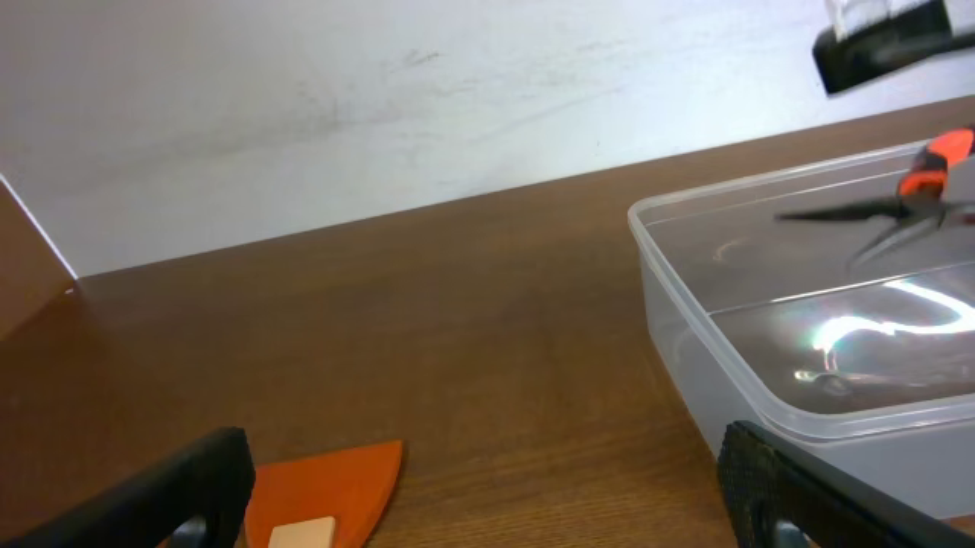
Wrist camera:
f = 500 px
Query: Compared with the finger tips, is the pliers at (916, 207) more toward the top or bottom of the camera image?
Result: Top.
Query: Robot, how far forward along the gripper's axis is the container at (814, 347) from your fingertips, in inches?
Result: 7.5 in.
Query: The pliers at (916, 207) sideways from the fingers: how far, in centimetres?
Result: 19.5 cm right.
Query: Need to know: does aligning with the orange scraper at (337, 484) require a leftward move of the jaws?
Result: Yes.
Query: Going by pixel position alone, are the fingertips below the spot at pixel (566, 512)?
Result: No.
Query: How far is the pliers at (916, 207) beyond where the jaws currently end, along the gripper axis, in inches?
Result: 5.7 in.
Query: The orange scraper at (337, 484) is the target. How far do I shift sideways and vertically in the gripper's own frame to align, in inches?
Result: 3.5 in left; 6.4 in down.
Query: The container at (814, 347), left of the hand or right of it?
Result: Right.
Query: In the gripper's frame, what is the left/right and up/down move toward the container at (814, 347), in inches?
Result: 8.2 in right; 4.2 in down.
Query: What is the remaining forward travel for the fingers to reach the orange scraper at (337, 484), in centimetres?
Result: 13.2 cm.
